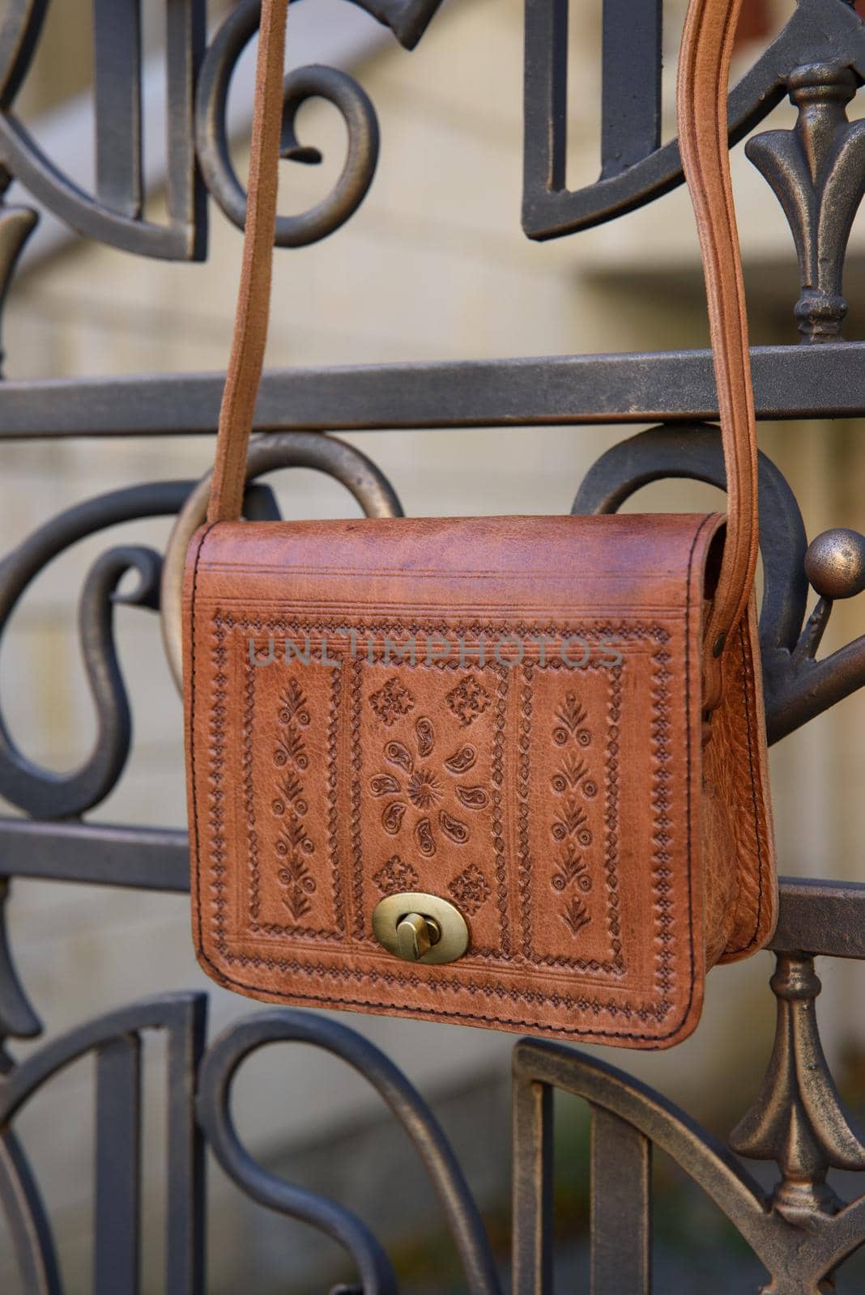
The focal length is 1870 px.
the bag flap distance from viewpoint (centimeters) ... 67.7
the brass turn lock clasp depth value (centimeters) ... 67.9
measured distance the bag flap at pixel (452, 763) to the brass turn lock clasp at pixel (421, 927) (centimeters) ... 6.1
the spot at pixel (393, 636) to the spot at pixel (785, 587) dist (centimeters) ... 15.4
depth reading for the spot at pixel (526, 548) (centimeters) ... 67.1
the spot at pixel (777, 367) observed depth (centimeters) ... 71.4
